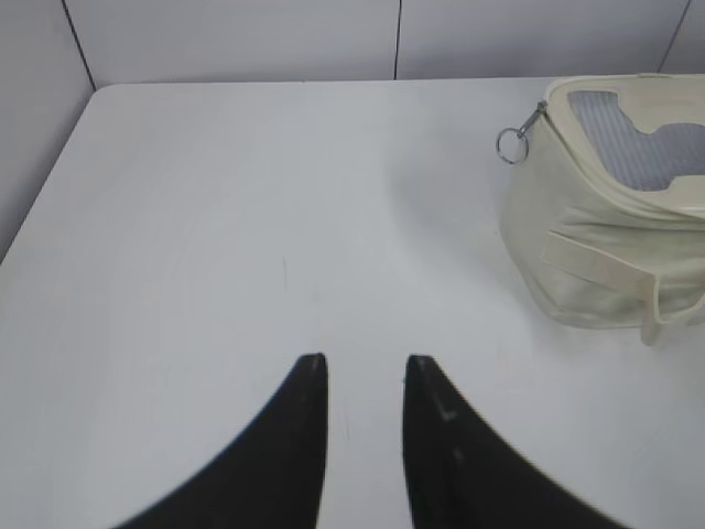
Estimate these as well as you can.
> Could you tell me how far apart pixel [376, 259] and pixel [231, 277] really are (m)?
approximately 0.13 m
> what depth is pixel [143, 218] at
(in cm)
approximately 51 cm
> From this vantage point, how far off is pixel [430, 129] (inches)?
approximately 25 in
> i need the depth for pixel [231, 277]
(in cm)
approximately 46 cm
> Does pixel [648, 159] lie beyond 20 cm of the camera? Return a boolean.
true
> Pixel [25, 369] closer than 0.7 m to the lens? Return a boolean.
true
